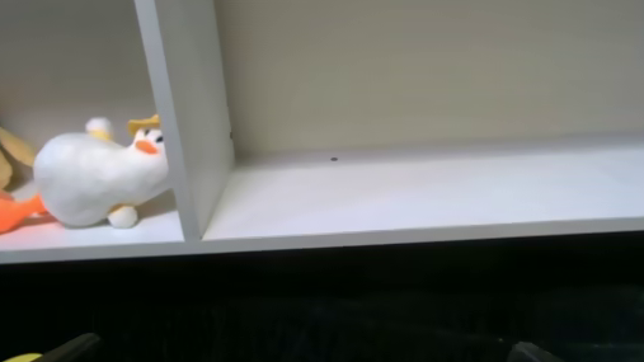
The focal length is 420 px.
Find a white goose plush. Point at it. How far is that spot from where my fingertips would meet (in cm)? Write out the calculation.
Where the fingertips would meet: at (307, 345), depth ≈ 9.9 cm
White goose plush: at (98, 177), depth ≈ 31.7 cm
Ahead = object depth − fingertip depth = 31.7 − 9.9 = 21.8 cm
Right of the fingertips ≈ -15.9 cm
Down from the fingertips ≈ -6.1 cm
Distance = √(ahead² + right² + down²) = √(21.8² + (-15.9)² + (-6.1)²) = 27.7 cm
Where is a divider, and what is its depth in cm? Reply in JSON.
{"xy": [174, 5], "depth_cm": 29.0}
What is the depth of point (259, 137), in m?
0.474
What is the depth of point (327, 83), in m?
0.450
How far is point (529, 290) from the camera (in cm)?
36.6
